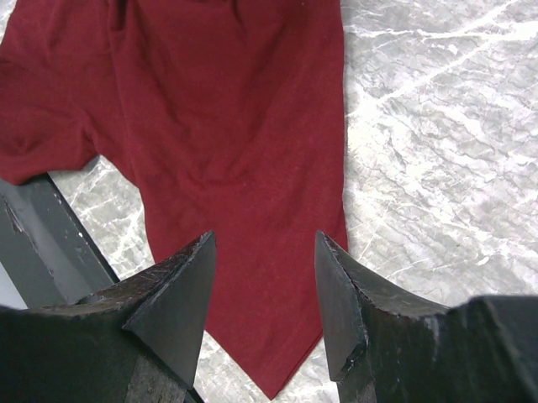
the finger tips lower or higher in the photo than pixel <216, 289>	higher
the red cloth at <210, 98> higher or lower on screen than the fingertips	higher
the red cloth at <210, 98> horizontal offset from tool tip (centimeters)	left 6.3
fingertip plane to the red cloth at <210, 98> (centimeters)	21.2
